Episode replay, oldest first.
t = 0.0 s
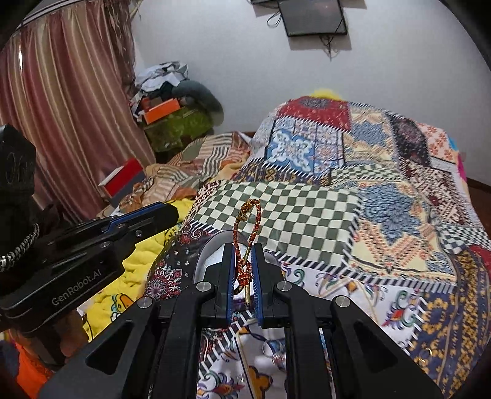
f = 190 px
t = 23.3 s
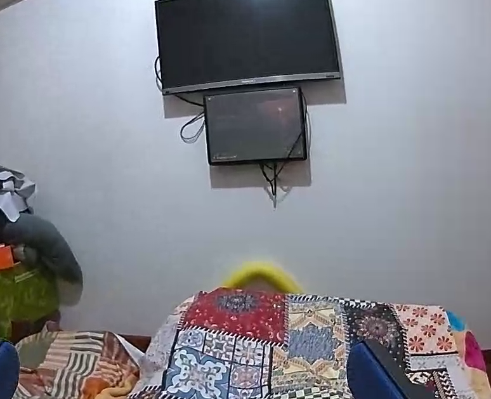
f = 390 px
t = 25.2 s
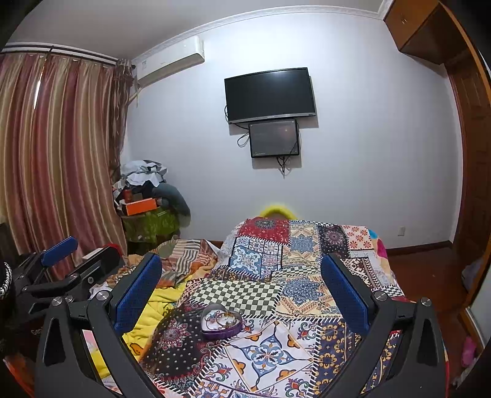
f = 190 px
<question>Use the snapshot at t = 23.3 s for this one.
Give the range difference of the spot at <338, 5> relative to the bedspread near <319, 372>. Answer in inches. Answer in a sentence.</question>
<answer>Seen from the camera, the spot at <338, 5> lies further off than the bedspread near <319, 372> by about 29.7 inches.</answer>
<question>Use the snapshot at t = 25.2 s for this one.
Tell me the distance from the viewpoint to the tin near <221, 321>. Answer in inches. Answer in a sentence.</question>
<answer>In camera coordinates, the tin near <221, 321> has a depth of 15.0 inches.</answer>
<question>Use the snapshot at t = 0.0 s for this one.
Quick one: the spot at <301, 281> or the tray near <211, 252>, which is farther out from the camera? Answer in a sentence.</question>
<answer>Out of the tray near <211, 252> and the spot at <301, 281>, the one further from the camera is the tray near <211, 252>.</answer>
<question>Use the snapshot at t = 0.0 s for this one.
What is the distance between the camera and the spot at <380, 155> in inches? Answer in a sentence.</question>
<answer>In camera coordinates, the spot at <380, 155> has a depth of 15.3 inches.</answer>
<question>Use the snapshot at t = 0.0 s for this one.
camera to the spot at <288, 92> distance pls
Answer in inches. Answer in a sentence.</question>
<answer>The spot at <288, 92> lies at roughly 46.0 inches from the camera.</answer>
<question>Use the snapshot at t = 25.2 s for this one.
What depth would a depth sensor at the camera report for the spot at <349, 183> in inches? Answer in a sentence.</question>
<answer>The spot at <349, 183> lies at roughly 54.6 inches from the camera.</answer>
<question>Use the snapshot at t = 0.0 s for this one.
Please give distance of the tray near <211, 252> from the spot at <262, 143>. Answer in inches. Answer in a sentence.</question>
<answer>The direct distance between the tray near <211, 252> and the spot at <262, 143> works out to 14.6 inches.</answer>
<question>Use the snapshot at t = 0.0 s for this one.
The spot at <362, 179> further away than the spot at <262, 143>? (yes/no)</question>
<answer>no</answer>
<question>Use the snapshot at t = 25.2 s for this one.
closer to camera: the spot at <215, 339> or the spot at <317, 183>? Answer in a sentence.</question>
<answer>Measured from the camera, the closer of the spot at <215, 339> and the spot at <317, 183> is the spot at <215, 339>.</answer>
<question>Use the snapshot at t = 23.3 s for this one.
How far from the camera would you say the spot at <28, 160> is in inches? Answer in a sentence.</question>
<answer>The spot at <28, 160> appears at a camera distance of 68.7 inches.</answer>
